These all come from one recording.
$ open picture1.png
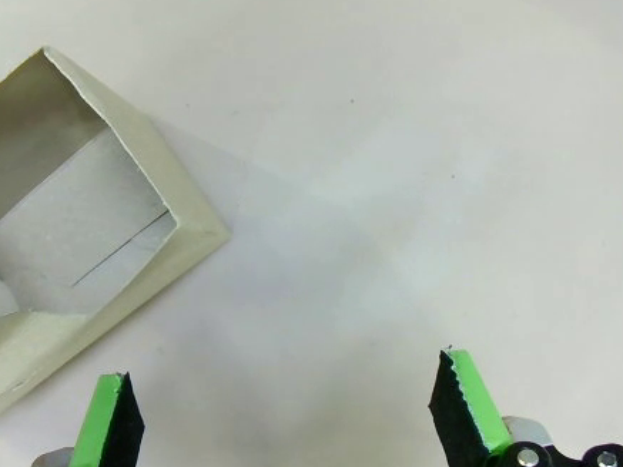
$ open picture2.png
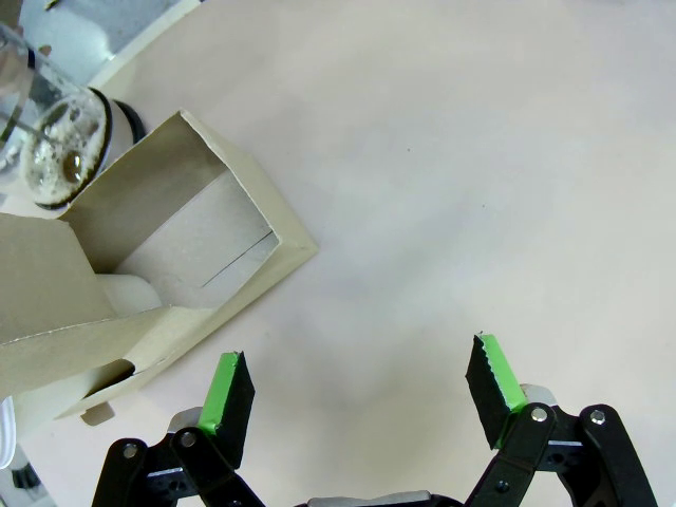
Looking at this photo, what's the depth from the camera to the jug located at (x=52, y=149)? 18.0 cm
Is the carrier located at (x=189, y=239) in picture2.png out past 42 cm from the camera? no
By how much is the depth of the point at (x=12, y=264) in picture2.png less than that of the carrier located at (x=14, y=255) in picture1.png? 13.7 cm
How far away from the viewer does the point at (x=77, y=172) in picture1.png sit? 24.7 cm
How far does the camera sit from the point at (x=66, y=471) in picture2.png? 26.6 cm
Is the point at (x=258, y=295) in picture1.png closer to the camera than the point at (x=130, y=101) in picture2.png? yes
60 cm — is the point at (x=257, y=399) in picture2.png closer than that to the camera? yes
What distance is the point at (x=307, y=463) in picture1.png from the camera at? 23.1 cm
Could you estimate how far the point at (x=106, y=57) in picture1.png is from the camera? 25.3 cm
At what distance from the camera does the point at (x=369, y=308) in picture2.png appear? 23.8 cm
